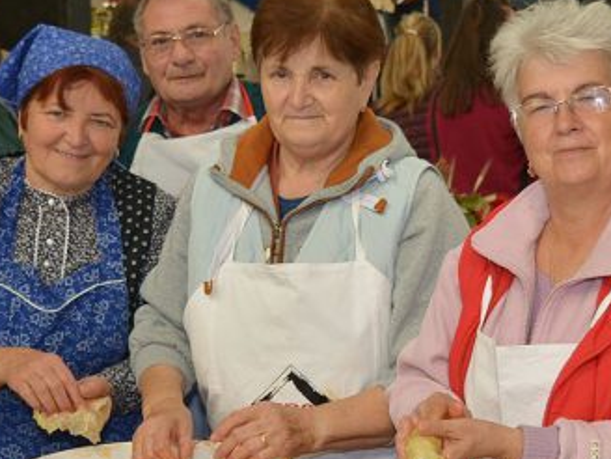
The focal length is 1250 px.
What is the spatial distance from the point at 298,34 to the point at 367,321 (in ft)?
1.90

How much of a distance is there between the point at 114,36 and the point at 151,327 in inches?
99.1

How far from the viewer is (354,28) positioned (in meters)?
2.46

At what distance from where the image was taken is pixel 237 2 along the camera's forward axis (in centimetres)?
1535

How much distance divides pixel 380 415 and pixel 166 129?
1652 mm

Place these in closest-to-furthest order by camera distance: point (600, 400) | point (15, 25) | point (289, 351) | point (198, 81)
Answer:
point (600, 400) → point (289, 351) → point (198, 81) → point (15, 25)

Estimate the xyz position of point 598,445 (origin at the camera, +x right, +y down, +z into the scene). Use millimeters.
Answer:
(471, 346, 1966)

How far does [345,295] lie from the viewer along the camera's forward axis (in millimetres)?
2461

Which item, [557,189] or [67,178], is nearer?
[557,189]

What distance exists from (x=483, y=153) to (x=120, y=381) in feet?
10.4

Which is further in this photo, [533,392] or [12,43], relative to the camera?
[12,43]

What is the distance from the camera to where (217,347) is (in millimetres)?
2553

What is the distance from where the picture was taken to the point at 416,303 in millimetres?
2459

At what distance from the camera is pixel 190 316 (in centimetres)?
259

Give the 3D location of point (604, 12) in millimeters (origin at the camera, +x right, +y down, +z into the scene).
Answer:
(524, -382, 2152)

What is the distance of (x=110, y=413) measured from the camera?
2691mm

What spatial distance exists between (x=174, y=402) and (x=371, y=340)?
0.40 m

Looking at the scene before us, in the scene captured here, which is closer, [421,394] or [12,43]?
[421,394]

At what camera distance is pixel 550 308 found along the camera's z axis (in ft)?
7.09

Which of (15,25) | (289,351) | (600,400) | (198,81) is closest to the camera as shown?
(600,400)

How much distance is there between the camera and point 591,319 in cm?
209

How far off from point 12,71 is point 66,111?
0.16m

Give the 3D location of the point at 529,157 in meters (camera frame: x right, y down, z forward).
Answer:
(0.40, -0.13, 2.22)
